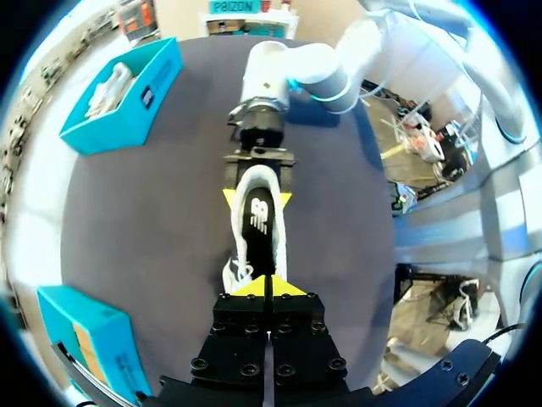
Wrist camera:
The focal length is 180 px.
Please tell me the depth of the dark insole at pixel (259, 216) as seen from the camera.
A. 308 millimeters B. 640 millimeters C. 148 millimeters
A. 308 millimeters

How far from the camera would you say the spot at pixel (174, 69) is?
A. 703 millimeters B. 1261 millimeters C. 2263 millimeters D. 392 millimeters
D. 392 millimeters

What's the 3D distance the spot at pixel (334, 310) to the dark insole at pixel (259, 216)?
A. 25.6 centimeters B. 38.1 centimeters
A. 25.6 centimeters

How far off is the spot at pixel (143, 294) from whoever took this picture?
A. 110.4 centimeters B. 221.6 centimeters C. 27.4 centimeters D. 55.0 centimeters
C. 27.4 centimeters

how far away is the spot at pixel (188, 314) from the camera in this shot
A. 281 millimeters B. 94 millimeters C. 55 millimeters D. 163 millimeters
A. 281 millimeters

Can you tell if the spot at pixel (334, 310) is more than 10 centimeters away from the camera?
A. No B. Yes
B. Yes

